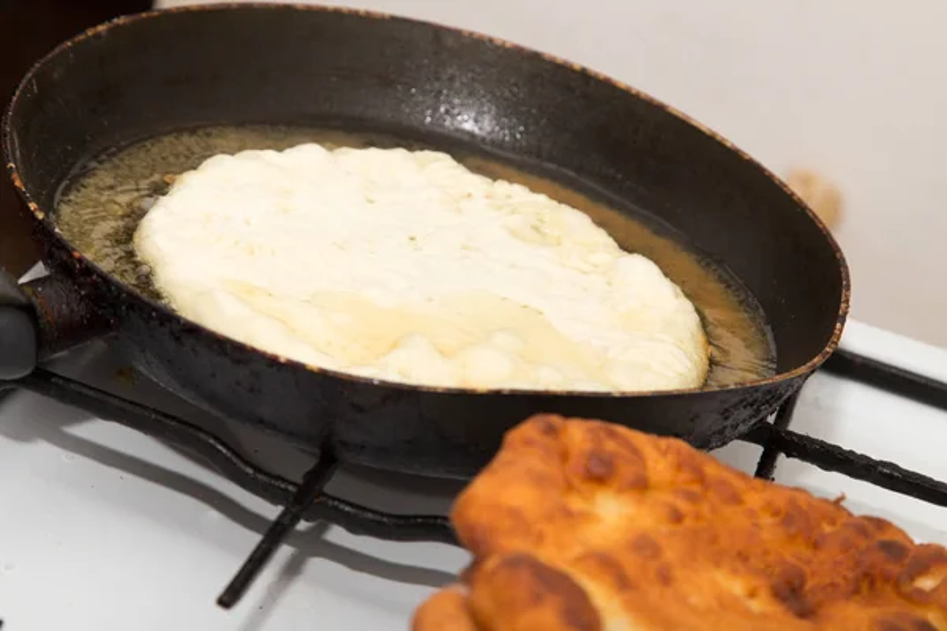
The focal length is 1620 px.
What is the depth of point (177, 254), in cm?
48.9
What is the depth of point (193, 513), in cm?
45.2
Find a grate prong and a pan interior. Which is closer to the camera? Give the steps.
Grate prong: pixel (281, 527), depth: about 41.9 cm
Pan interior: pixel (144, 175), depth: about 54.7 cm
Depths: 41.9 < 54.7
Answer: grate prong
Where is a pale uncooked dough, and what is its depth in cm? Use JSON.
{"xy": [414, 276], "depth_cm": 50.4}
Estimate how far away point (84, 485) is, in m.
0.451
